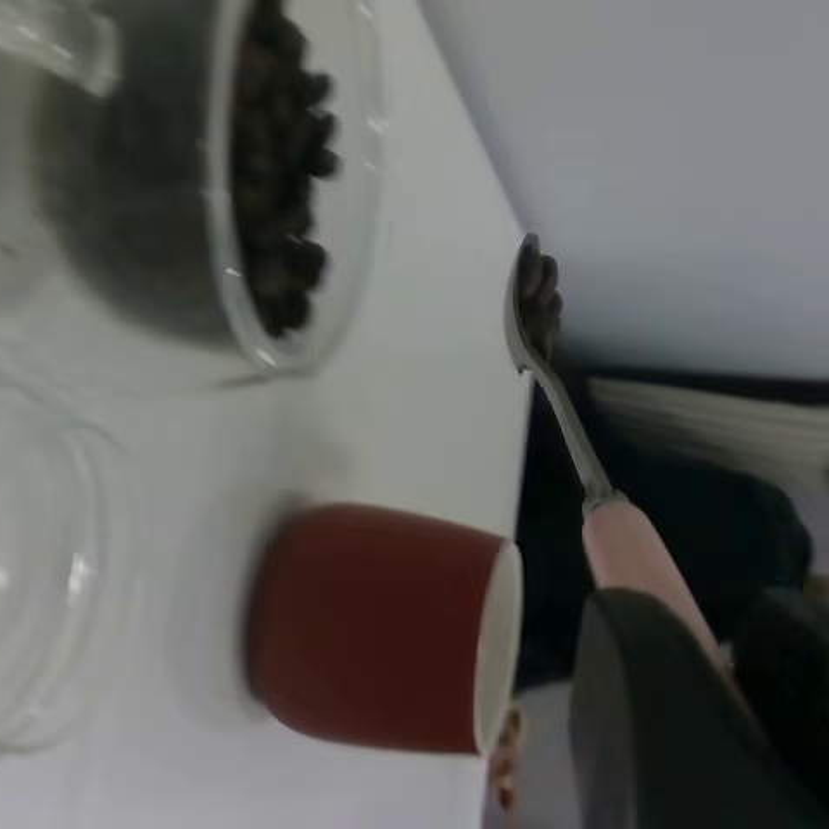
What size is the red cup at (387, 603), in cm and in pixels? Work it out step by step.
True size: about 8.5 cm
Edge pixels: (367, 744), (401, 514)
Size in pixels = sqrt((401 - 367)^2 + (744 - 514)^2) = 232 px
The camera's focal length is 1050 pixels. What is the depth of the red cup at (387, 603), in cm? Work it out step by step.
Depth = focal length * true size / size in pixels = 1050 * 8.5 / 232 = 38.5 cm
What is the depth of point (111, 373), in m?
0.296
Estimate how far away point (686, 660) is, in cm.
10.7
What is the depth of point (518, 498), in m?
0.934
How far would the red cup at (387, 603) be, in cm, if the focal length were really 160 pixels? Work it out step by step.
Depth = focal length * true size / size in pixels = 160 * 8.5 / 232 = 5.9 cm
